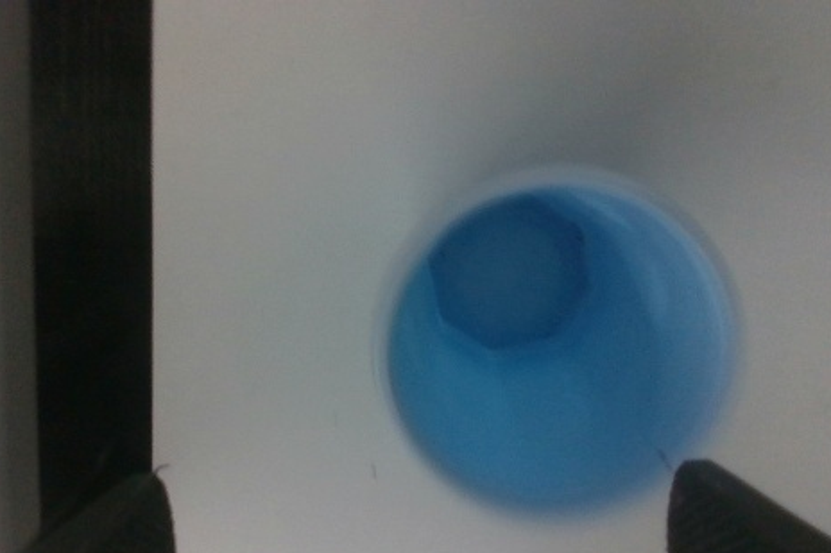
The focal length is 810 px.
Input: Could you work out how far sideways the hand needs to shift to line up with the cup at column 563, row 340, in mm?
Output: About 43 millimetres right.
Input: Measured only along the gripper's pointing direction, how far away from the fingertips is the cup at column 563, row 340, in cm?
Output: 10.8 centimetres along the approach axis.
